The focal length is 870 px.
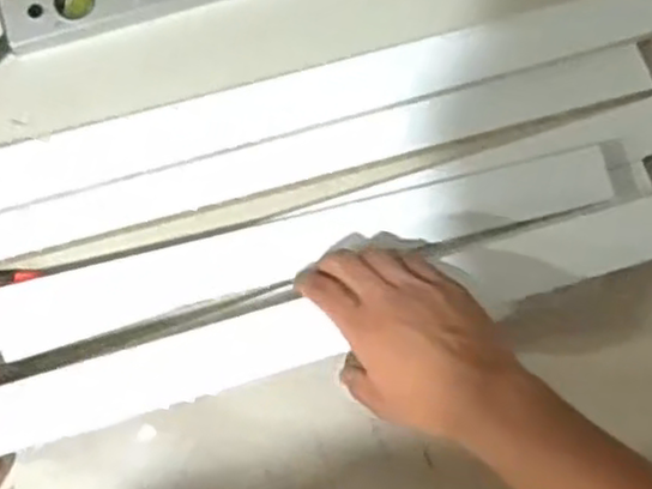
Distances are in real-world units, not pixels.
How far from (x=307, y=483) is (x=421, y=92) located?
0.309 m

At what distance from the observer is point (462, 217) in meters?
0.672

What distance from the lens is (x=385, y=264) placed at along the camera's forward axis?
602 millimetres

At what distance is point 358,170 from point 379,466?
22.6cm

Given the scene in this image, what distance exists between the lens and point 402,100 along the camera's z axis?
0.668m

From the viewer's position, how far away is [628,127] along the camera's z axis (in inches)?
27.55

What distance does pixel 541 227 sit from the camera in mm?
665

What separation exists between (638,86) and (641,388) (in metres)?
0.238

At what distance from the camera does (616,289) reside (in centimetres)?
69.8

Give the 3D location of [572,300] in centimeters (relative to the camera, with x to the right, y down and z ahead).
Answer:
(19.0, 4.2, 68.8)

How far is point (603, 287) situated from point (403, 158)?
7.35 inches

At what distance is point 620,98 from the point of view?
700mm

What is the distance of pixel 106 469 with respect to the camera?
25.50 inches

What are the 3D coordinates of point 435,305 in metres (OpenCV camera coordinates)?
(0.072, 0.039, 0.583)

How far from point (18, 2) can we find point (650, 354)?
1.894ft

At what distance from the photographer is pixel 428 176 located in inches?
26.46

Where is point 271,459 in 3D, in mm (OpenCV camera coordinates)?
(-42, 160, 659)
